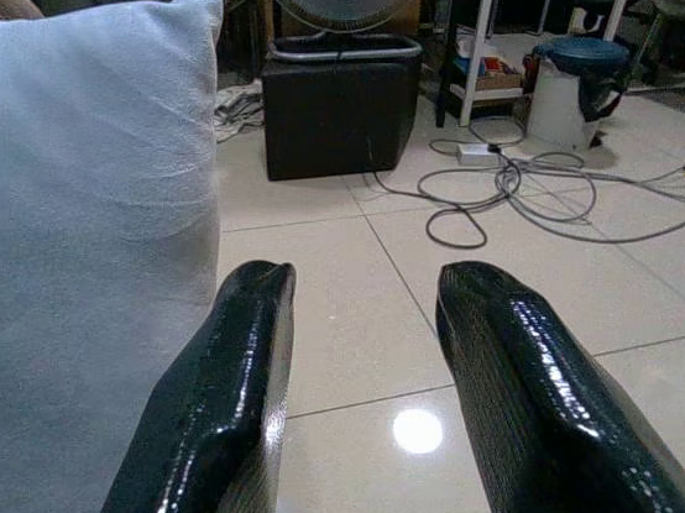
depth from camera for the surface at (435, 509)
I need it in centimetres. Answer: The depth is 68.7 centimetres.
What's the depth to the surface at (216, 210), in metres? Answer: About 0.244 metres.
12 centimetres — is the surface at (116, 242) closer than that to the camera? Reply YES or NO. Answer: NO
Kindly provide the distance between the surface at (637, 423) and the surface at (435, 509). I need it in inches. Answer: That's roughly 27.8 inches.
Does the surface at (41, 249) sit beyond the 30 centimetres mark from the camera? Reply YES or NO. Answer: NO
